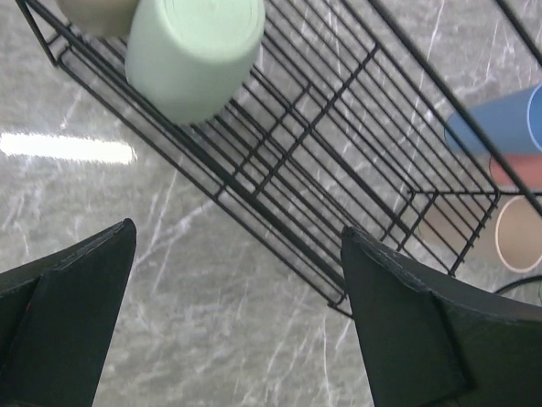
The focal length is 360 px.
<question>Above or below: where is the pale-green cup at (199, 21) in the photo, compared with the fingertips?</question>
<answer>Above.</answer>
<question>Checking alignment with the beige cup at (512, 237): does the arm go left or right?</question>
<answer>Right.</answer>
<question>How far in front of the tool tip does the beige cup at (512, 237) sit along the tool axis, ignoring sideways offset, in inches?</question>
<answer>6.3 in.</answer>
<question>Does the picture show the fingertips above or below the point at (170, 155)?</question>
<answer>Below.</answer>
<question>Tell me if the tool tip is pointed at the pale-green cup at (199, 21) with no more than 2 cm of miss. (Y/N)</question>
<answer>N.</answer>
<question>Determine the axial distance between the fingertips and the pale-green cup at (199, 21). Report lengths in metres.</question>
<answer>0.078 m.</answer>
